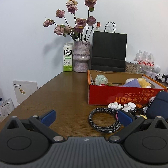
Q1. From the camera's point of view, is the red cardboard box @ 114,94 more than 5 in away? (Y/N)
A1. Y

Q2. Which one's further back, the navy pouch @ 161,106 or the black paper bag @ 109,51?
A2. I'd go with the black paper bag.

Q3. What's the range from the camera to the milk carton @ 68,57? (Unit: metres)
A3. Roughly 0.74 m.

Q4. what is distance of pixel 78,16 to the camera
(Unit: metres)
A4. Close to 0.70 m.

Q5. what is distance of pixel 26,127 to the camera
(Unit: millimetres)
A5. Somewhere near 81 mm.

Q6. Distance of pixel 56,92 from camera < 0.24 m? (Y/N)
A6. N

